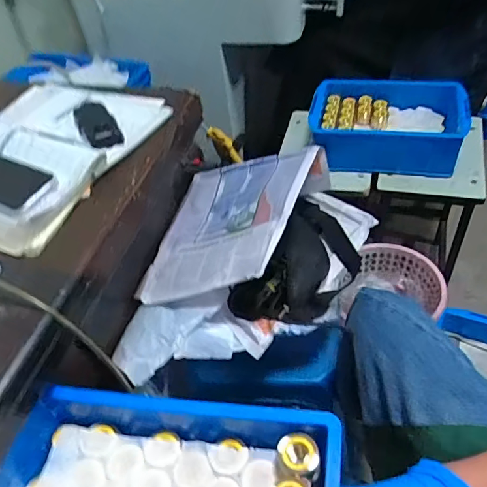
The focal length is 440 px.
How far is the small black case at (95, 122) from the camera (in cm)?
62.9
